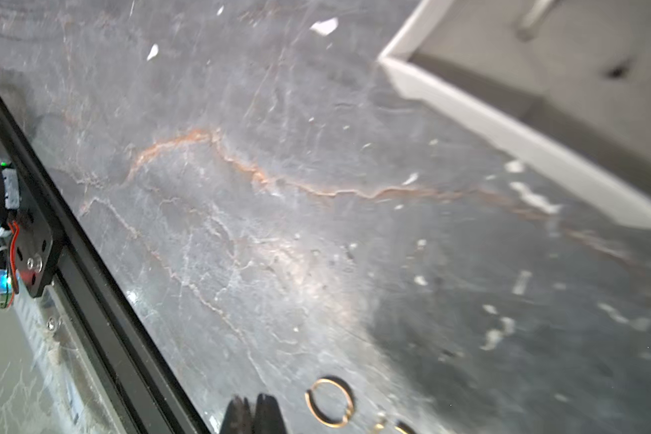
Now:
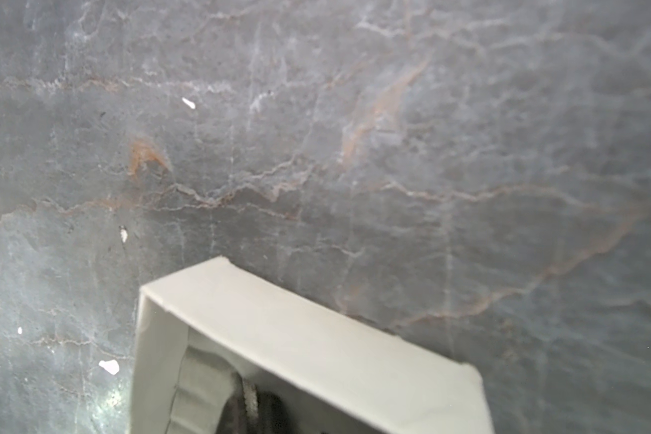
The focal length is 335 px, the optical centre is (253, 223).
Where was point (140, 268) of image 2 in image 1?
out of view
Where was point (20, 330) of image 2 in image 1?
[221, 10]
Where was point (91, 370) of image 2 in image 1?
[298, 35]
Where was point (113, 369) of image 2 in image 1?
[328, 28]
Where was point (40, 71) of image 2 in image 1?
out of view
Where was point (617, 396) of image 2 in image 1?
out of view
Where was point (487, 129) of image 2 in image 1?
out of view
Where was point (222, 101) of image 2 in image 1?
out of view
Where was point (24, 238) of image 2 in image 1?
out of view
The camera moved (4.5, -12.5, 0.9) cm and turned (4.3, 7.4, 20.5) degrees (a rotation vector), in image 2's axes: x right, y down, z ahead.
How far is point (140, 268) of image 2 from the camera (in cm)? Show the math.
Same point in image 1: out of view, so can't triangulate
Depth by eye ≈ 12.4 cm
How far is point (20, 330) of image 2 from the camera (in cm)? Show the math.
Same point in image 1: (221, 10)
Lens distortion: small, but non-square pixels can throw off triangulation
Depth by eye ≈ 16.8 cm
